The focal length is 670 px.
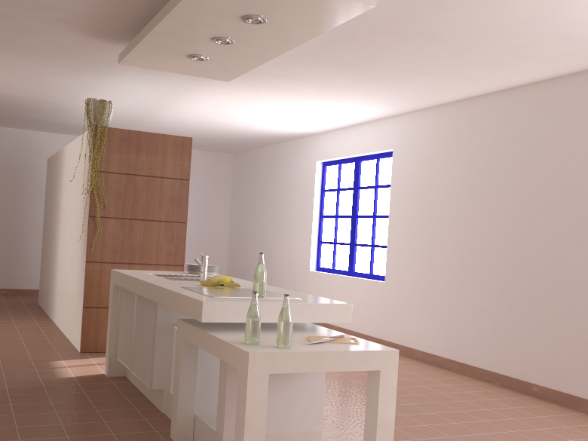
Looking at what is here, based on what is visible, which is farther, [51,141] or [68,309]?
[51,141]

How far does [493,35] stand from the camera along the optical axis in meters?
4.35

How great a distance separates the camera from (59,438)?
343cm

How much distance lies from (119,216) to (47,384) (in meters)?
1.81

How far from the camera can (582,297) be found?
4956 mm

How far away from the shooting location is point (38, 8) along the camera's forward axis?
4288 mm

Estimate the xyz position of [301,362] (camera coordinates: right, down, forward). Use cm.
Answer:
(3, 60, 281)

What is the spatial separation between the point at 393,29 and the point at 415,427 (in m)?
2.51

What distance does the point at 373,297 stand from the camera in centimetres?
737

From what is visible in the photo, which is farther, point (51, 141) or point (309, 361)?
point (51, 141)

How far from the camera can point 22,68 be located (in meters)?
6.00

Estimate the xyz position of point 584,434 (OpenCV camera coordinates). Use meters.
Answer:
(1.83, 1.35, 4.25)

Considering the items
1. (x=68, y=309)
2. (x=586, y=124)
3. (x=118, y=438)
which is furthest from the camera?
(x=68, y=309)

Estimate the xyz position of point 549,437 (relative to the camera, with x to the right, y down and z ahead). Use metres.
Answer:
(1.56, 1.33, 4.12)

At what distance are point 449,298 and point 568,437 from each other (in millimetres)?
2200

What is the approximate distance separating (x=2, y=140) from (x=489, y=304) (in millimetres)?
7471

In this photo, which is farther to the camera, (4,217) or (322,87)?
(4,217)

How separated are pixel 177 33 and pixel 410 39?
1.55 metres

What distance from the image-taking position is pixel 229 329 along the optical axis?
131 inches

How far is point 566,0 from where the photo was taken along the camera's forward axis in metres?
3.70

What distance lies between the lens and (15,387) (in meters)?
4.43

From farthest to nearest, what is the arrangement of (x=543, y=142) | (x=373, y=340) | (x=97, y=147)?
(x=373, y=340), (x=97, y=147), (x=543, y=142)

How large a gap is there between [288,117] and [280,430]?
16.1 feet
